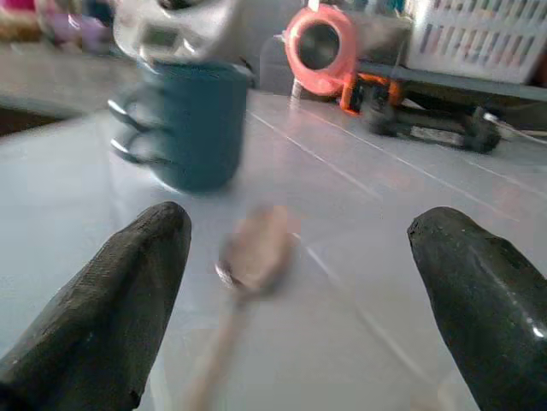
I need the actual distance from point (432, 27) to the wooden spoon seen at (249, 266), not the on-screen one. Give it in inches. Around 24.3 inches, point to point.
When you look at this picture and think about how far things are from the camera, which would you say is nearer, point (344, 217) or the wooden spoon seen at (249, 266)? The wooden spoon seen at (249, 266) is in front.
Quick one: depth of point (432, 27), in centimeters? The depth is 60.8 centimeters.
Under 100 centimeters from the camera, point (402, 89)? Yes.
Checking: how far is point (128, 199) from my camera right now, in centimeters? Its depth is about 24.6 centimeters.
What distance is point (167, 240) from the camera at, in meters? Looks like 0.083 meters.
